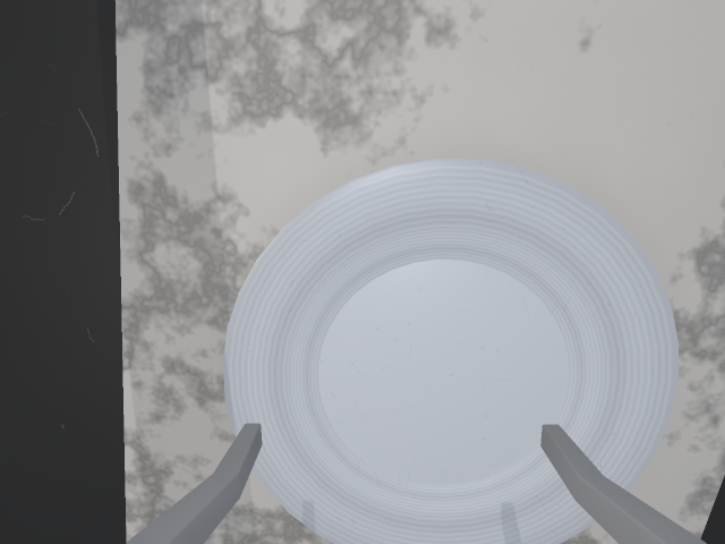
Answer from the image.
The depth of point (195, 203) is 24.1 centimetres.
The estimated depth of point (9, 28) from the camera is 22.5 centimetres.
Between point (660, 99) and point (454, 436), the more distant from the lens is point (454, 436).
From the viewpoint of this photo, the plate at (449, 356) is 25.1 centimetres away.
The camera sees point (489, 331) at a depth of 24.6 centimetres.
